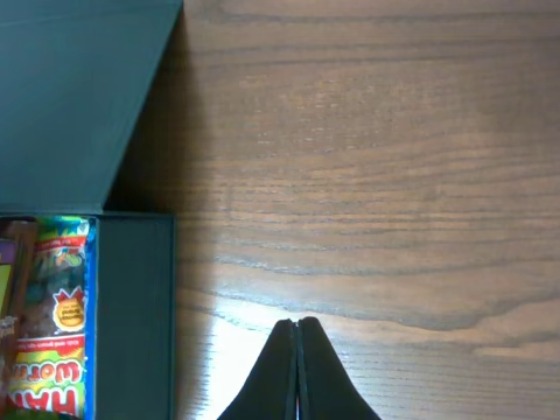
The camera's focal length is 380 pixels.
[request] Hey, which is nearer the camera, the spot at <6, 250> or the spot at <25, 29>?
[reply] The spot at <6, 250>, I think.
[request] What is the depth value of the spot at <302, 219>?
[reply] That's 0.267 m.
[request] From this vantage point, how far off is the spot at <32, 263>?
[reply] About 0.295 m from the camera.
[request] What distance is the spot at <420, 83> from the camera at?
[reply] Maybe 0.247 m.
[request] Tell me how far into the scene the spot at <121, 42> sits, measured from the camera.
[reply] Maybe 0.287 m.
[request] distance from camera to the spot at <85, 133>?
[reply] It's roughly 0.247 m from the lens.
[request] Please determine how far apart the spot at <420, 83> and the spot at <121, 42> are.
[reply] Just about 0.220 m.
